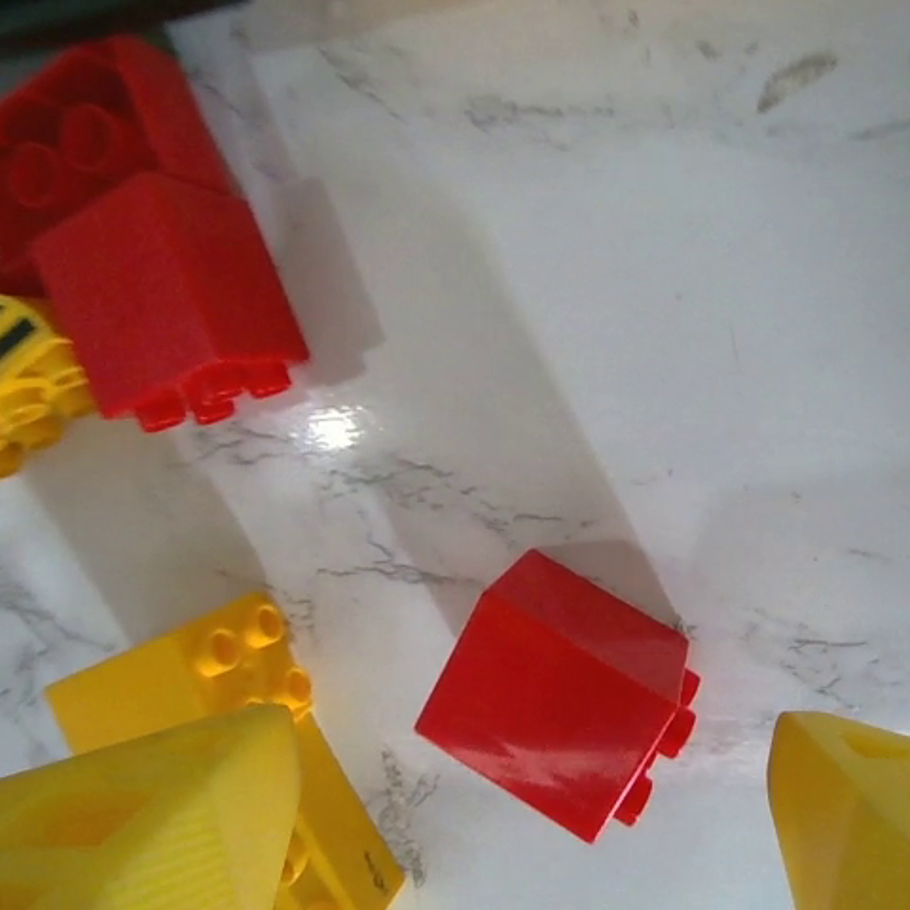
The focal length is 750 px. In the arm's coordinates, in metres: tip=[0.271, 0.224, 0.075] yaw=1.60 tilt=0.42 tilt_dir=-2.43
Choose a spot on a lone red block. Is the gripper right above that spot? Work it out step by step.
Lone red block: pixel (560, 692)
Going straight down, the gripper lands at: (593, 650)
Gap right in the picture ≈ -0.005 m
Gap up in the picture ≈ -0.008 m
Picture right, in the arm's axes = (cos(yaw), sin(yaw)) = (cos(1.60), sin(1.60)) = (-0.029, 1.000)
Picture up, in the arm's axes = (-sin(yaw), cos(yaw)) = (-1.000, -0.029)
Move = gap right · picture right + gap up · picture up = -0.005 · (-0.029, 1.000) + (-0.008) · (-1.000, -0.029) = (0.008, -0.005) m
Target = tip + move = (0.271, 0.224) + (0.008, -0.005) = (0.279, 0.219) m
Length of the move = √(0.008² + (-0.005)²) = 0.009 m
Lined up (within 0.02 m)? 0.009 < 0.02, so yes
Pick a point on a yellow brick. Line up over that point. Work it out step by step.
Yellow brick: pixel (237, 664)
Going straight down, the gripper lands at: (593, 650)
Gap right in the picture ≈ -0.079 m
Gap up in the picture ≈ -0.015 m
Picture right, in the arm's axes = (cos(yaw), sin(yaw)) = (cos(1.60), sin(1.60)) = (-0.029, 1.000)
Picture up, in the arm's axes = (-sin(yaw), cos(yaw)) = (-1.000, -0.029)
Move = gap right · picture right + gap up · picture up = -0.079 · (-0.029, 1.000) + (-0.015) · (-1.000, -0.029) = (0.017, -0.079) m
Target = tip + move = (0.271, 0.224) + (0.017, -0.079) = (0.288, 0.145) m
Length of the move = √(0.017² + (-0.079)²) = 0.081 m
Already lined up (within 0.02 m)? 0.081 ≥ 0.02, so no
